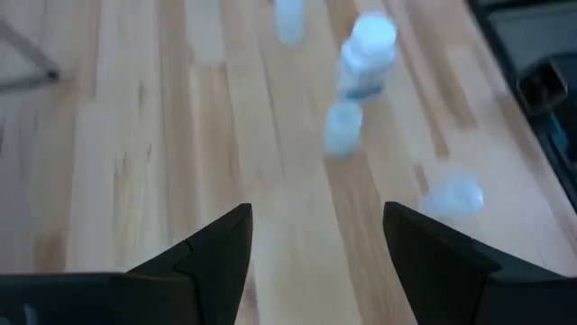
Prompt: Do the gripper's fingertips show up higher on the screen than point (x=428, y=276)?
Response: Yes.

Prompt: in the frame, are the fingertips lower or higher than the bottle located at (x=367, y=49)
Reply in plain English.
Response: In the frame, the fingertips appear lower than the bottle located at (x=367, y=49).

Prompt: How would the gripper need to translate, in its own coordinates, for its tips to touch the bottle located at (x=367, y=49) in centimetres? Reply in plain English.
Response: Estimate: 6cm to the right, 6cm up and 18cm forward.

